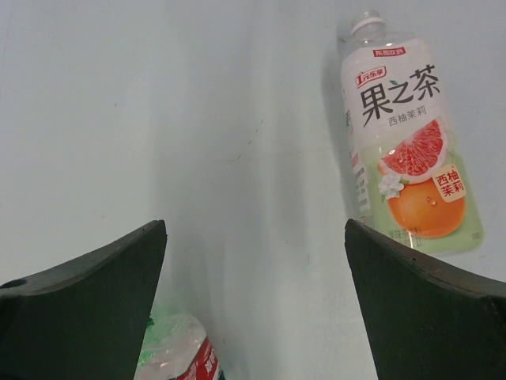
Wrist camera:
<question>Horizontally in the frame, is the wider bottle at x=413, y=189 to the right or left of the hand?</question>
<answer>right</answer>
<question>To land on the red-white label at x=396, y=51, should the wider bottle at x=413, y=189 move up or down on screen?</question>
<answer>up</answer>
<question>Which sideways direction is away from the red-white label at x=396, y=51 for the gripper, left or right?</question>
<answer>left</answer>
